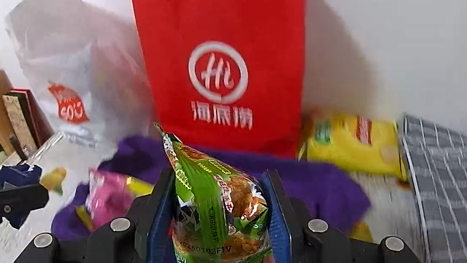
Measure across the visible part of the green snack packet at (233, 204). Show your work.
True size ≈ 3.6 cm
Endpoints: (176, 213), (265, 200)
Size in pixels = sqrt((265 - 176)^2 + (213 - 200)^2) = 90 px
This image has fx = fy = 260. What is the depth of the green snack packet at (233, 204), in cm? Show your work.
Depth = focal length * true size / size in pixels = 260 * 3.6 / 90 = 10.4 cm
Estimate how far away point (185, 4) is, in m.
0.308
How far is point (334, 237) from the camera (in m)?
0.069
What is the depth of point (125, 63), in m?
0.428
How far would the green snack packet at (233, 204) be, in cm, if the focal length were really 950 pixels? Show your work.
Depth = focal length * true size / size in pixels = 950 * 3.6 / 90 = 38.0 cm
